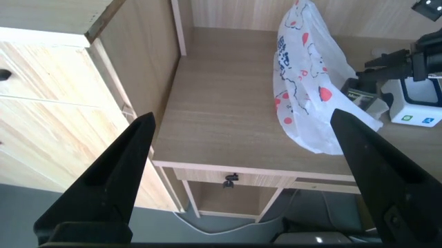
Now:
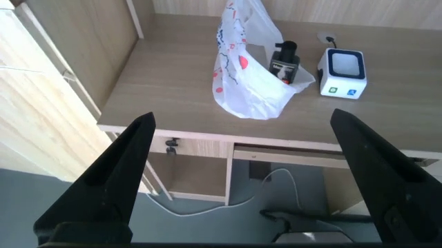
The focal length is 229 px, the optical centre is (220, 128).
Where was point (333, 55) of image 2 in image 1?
[406, 80]
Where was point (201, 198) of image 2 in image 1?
[231, 215]
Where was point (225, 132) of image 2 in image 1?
[296, 168]
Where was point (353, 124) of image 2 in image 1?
on the gripper
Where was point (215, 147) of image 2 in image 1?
[274, 180]
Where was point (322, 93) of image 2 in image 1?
[393, 120]
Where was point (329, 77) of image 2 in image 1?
[405, 105]
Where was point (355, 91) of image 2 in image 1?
[432, 119]
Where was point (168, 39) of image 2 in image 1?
[212, 57]
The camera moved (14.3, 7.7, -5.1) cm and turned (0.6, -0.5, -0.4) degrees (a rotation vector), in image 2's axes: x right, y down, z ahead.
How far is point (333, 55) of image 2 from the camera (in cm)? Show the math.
In image 1: (406, 80)
Lens distortion: small
Corrected for the turn = (406, 80) rotated by (-0.6, 0.5, 0.4) degrees = (409, 83)
Disparity in x = 409 - 333 = 76 px
Pixels from centre = 409 - 220 = 189 px
Depth = (focal length * move right - pixels from centre * move ahead) / disparity = (229 * 14.3 - 189 * (-5.1)) / 76 = (3274.7 - (-963.9)) / 76 = 4238.6 / 76 = 55.8 cm
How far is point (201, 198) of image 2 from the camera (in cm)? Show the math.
In image 1: (231, 215)
Lens distortion: small
Corrected for the turn = (231, 215) rotated by (-0.6, 0.5, 0.4) degrees = (232, 218)
Disparity in x = 232 - 201 = 31 px
Pixels from centre = 232 - 220 = 12 px
Depth = (focal length * move right - pixels from centre * move ahead) / disparity = (229 * 14.3 - 12 * (-5.1)) / 31 = (3274.7 - (-61.2)) / 31 = 3335.9 / 31 = 107.6 cm
